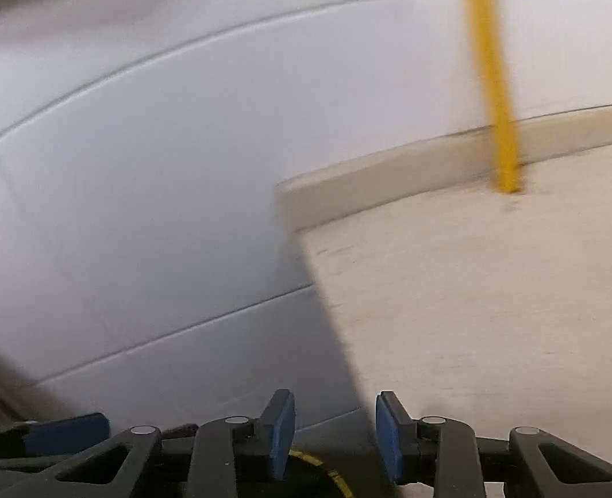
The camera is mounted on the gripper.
What's the spatial distance between the spot at (345, 150) and the spot at (474, 66) in millimetres? A rough figure will do. Digits only. -> 132
Could you estimate how far the spot at (474, 66) is from the camera in millimetres? A rough figure will do. Digits only. -> 314
Distance of the spot at (164, 301) from the lens in millimetres? A rough figure will do. Digits only. -> 380
Not the pixel distance, the real one: how far is the spot at (345, 177) from the spot at (164, 301) in millimetres? A rough figure will do. Digits only. -> 196
Estimate the camera's range to the spot at (476, 269). (Unit: millimetres) A rough figure will do. Digits only. -> 273
the depth at the spot at (310, 54) in millimetres? A rough figure will do. Digits only. -> 289
depth of the spot at (359, 190)
(Unit: millimetres) A rough figure will do. Digits only. -> 343
Estimate the distance from the camera to the spot at (345, 150). (Unit: millimetres) A rough figure will do. Digits only. -> 339
